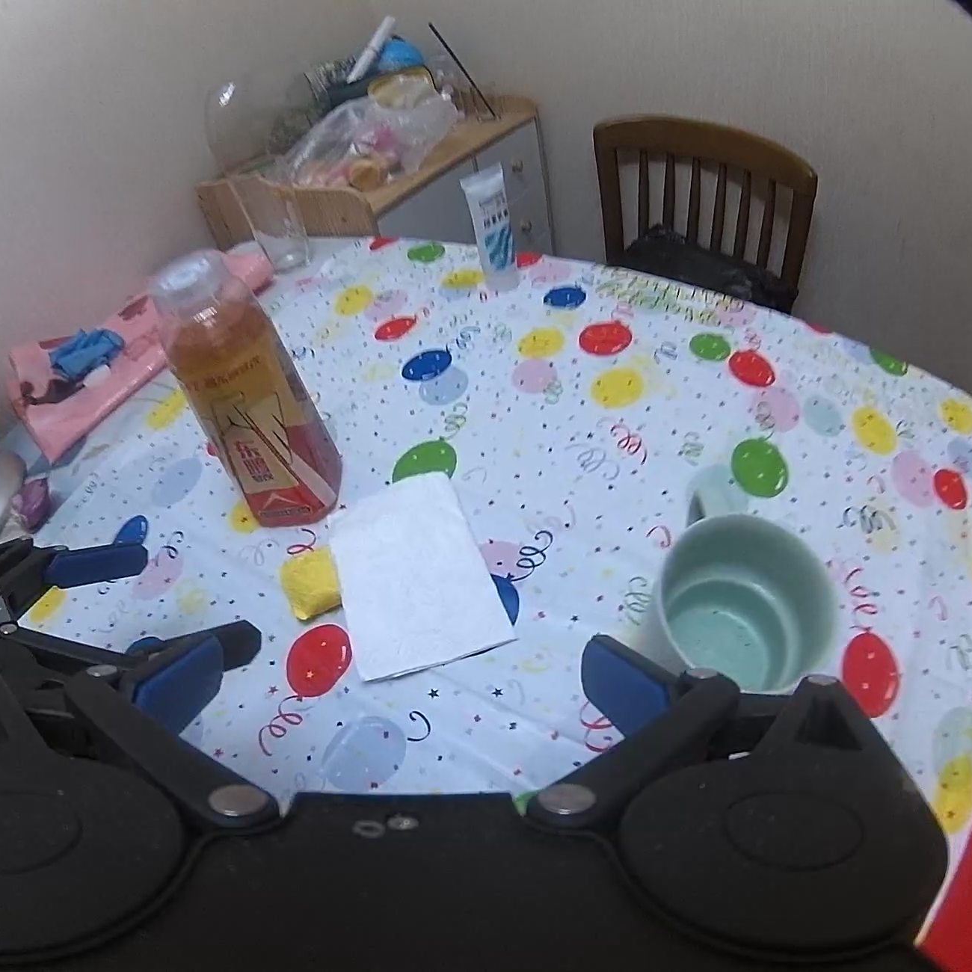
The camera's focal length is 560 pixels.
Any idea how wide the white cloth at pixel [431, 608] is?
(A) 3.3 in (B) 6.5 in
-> (A)
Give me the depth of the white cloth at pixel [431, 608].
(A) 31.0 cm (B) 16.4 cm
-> (A)
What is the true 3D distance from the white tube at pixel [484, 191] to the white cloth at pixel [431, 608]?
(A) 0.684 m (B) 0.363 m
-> (B)
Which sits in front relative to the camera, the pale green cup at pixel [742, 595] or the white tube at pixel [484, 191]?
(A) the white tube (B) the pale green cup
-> (B)
